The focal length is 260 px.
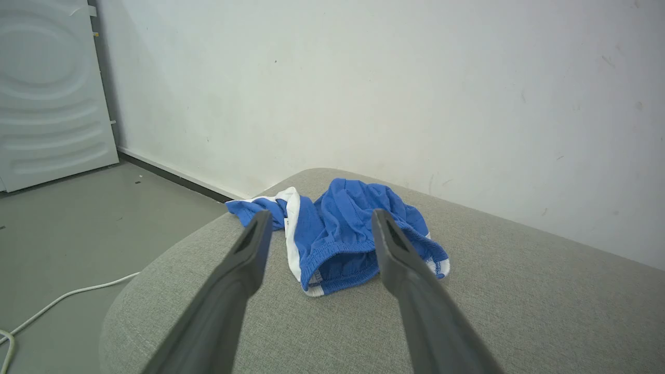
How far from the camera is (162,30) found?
940 millimetres

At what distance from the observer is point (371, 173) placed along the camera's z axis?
75.6 cm

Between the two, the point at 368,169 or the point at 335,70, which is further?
the point at 368,169

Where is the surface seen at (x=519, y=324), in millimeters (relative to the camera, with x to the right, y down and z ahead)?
(193, 145, 250)

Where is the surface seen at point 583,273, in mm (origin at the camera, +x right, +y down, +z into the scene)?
(345, 124, 329)

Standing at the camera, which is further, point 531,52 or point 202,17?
point 202,17

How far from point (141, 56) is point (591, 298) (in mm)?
1507

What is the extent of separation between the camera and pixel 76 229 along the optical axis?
87.8 cm

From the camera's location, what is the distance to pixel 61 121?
1.163 meters

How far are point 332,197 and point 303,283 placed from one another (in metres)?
0.116

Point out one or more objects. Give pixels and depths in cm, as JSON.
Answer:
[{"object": "garment", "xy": [343, 233], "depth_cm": 28.7}]

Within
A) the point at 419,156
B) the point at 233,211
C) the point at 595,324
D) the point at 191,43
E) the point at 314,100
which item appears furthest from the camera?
the point at 191,43

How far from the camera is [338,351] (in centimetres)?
23.0

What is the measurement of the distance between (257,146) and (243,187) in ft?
0.727

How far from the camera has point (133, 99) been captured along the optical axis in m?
1.202

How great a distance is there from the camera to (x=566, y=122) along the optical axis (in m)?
0.506

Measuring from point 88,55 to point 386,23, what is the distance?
1393 millimetres

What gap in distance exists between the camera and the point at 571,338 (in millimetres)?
239
